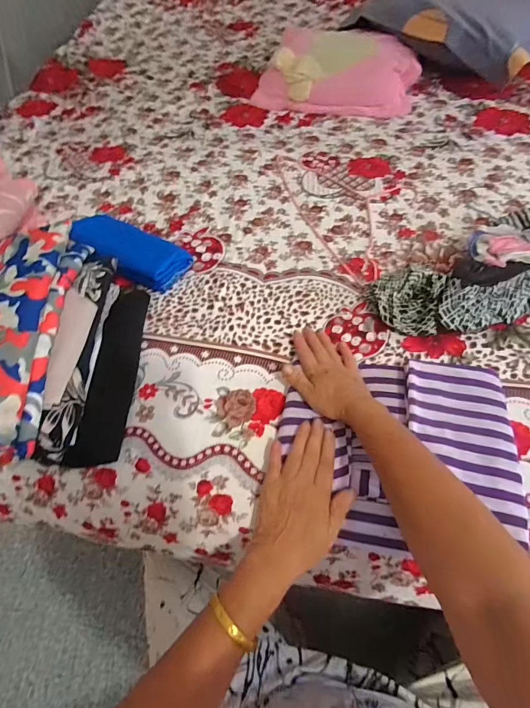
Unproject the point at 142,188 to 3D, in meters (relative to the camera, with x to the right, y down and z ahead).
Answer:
(-0.244, -0.331, 0.721)

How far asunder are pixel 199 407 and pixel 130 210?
17.61 inches

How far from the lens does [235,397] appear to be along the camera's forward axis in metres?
0.48

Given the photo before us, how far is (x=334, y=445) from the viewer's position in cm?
41.7

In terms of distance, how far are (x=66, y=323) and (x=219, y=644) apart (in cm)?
37.3

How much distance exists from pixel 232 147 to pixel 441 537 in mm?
792

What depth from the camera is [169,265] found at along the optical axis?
1.889ft

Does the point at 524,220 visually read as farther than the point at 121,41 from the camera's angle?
No

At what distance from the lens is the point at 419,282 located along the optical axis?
1.698 ft

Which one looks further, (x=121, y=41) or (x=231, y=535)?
(x=121, y=41)

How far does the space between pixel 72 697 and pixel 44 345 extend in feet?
2.45

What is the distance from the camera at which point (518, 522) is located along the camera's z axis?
1.216 feet

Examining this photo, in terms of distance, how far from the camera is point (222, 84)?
0.92 m

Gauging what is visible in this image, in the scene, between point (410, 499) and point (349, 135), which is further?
point (349, 135)

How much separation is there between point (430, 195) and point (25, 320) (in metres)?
0.68

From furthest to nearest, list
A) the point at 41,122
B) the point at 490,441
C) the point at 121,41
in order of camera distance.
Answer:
the point at 121,41, the point at 41,122, the point at 490,441

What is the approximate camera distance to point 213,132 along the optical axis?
81.2 cm

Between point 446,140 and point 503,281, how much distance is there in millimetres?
422

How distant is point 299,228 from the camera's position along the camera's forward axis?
636mm

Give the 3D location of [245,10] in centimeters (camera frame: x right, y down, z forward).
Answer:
(-6.0, -107.1, 112.8)

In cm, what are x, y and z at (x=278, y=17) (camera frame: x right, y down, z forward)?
(4.0, -101.7, 109.3)

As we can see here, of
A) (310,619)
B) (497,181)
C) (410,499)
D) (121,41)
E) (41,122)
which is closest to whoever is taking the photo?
(410,499)

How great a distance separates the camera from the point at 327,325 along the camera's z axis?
534 millimetres
